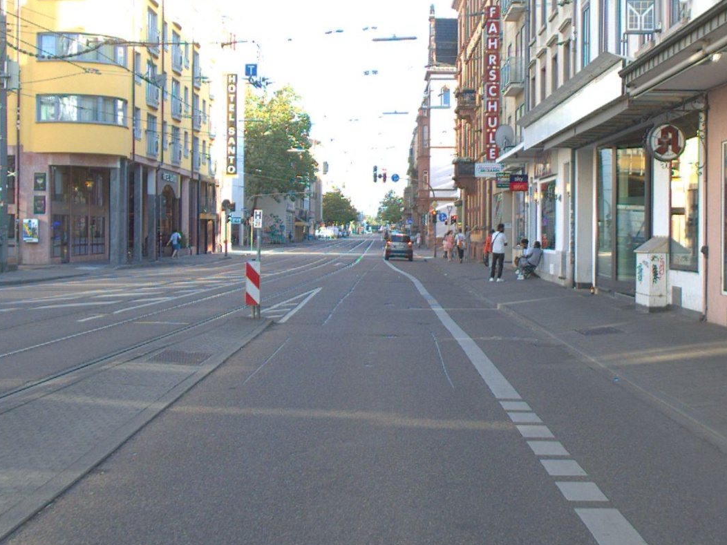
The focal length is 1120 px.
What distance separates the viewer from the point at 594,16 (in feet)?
90.7

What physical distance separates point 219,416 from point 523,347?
7.07 meters

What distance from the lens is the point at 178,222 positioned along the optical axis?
70.1 meters

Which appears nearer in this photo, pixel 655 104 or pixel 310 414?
pixel 310 414

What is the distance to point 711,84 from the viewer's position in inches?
678

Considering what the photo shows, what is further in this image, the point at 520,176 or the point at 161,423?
the point at 520,176

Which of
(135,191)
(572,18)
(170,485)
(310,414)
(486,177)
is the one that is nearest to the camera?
(170,485)

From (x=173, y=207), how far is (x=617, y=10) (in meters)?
48.4

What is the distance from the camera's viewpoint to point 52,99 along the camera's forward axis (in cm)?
5251

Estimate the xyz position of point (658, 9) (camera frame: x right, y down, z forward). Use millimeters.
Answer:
(5633, -4803, 21005)

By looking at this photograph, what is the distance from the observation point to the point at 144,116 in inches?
2325

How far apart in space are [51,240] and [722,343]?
141ft

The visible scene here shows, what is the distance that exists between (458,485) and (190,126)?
67921 mm

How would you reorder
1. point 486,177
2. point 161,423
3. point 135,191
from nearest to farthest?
point 161,423 < point 486,177 < point 135,191

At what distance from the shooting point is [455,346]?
15390 mm

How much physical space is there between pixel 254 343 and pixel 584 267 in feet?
54.2

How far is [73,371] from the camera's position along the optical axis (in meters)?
13.0

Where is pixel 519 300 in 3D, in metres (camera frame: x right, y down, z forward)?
(3.69, 0.62, 26.26)

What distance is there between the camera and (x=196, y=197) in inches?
3022

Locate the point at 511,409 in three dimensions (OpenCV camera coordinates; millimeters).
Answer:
(1306, 1150, 9861)

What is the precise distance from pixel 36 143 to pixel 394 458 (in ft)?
157

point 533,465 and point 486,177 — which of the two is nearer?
point 533,465

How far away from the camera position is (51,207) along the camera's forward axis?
5277 centimetres
